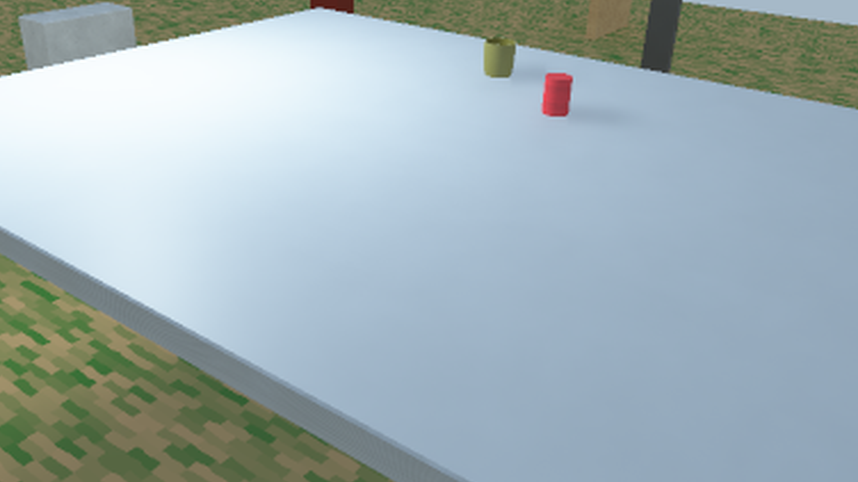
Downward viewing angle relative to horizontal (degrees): 29
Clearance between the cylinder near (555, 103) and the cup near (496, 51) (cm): 13.6
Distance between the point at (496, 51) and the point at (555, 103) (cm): 17.4
